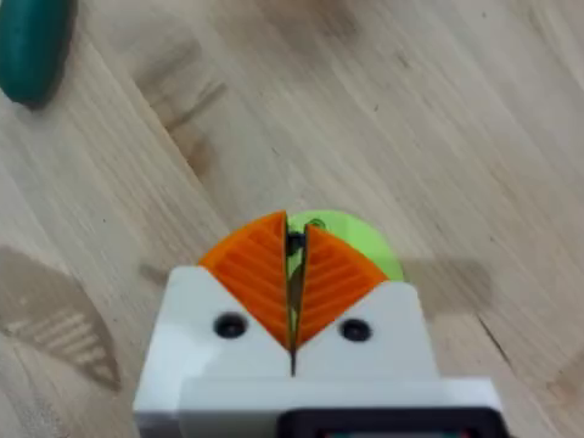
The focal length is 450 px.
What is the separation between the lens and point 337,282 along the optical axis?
0.535 feet

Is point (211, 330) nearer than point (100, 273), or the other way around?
point (211, 330)

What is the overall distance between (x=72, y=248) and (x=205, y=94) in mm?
123

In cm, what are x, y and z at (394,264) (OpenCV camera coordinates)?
(5.4, 2.4, 23.7)

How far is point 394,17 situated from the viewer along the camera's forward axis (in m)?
0.29

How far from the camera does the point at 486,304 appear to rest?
0.861 ft

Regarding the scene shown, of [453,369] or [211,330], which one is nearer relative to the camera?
[211,330]

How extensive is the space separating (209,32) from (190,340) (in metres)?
0.22

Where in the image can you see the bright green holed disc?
(355, 245)

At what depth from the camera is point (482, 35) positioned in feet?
0.95

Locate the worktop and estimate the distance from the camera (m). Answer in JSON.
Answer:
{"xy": [459, 146], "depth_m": 0.277}

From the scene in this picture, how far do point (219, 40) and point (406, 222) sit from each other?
0.16 meters

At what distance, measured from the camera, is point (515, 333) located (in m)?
0.26

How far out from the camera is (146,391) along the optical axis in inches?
4.43

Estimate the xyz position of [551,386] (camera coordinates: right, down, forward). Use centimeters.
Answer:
(14.7, 9.5, 25.7)

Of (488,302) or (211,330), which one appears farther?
(488,302)

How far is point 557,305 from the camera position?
264mm

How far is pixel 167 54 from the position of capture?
0.28 m

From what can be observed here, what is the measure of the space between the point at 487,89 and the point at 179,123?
0.640 ft
